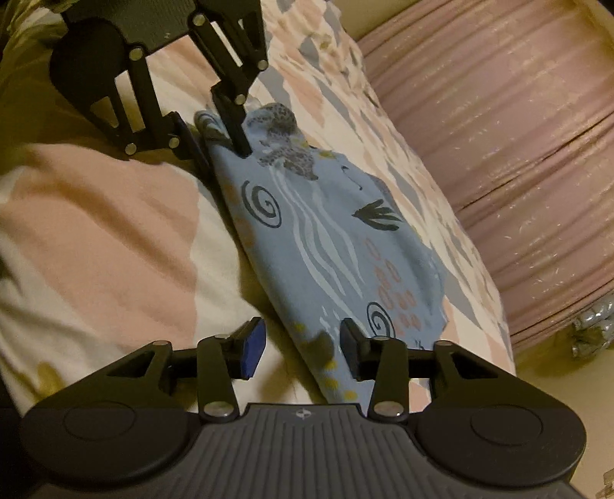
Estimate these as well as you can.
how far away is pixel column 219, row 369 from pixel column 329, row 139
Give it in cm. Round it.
40 cm
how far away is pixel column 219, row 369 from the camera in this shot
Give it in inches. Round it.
3 in
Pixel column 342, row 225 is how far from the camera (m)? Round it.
0.21 m
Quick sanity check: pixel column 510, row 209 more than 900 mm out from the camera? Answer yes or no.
yes
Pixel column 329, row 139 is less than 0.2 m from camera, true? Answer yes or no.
no
